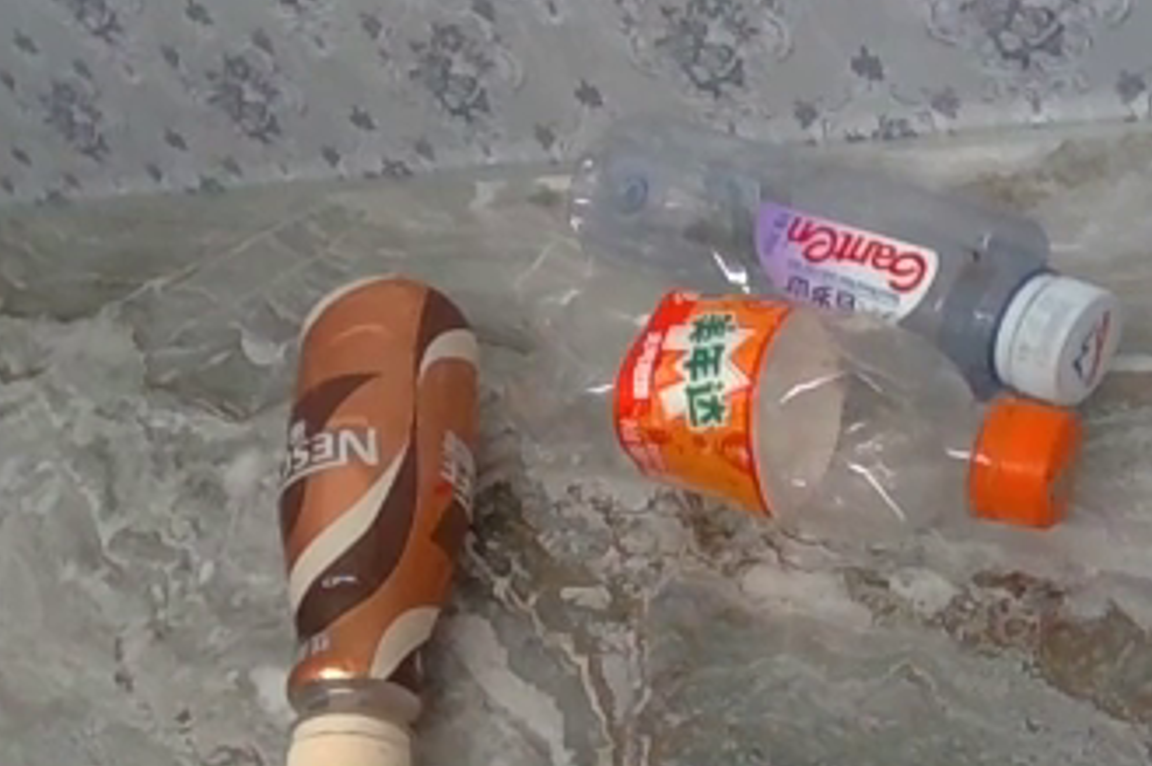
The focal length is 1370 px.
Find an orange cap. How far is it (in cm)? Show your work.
Position in the image: (1027, 442)
Endpoints: (1013, 521), (1032, 404)
Span in pixels = sqrt((1032 - 1013)**2 + (521 - 404)**2) = 119 px
Real span ~ 2.8 cm
Distance from the camera = focal length * real span / span in pixels = 1370 * 2.8 / 119 = 32.2 cm
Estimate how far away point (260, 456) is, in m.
0.501
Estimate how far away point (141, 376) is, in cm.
56.9
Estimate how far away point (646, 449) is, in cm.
37.5
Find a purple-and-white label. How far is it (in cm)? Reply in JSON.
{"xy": [835, 267], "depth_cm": 37.9}
